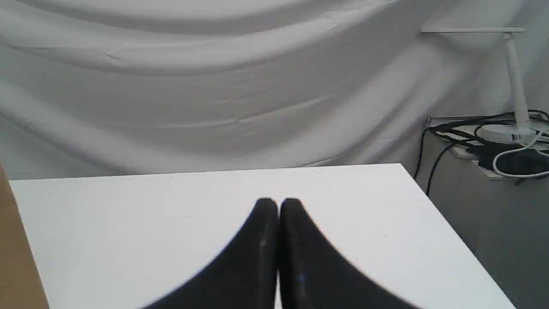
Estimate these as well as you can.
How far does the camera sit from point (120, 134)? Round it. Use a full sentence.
From the viewpoint of this photo, point (120, 134) is 119 centimeters away.
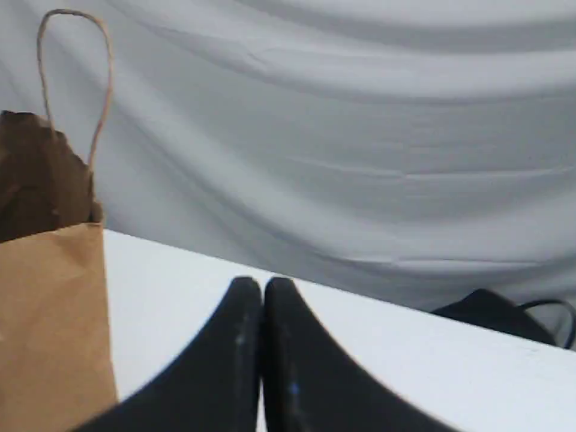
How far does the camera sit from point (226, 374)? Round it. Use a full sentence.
From the viewpoint of this photo, point (226, 374) is 8 centimeters away.
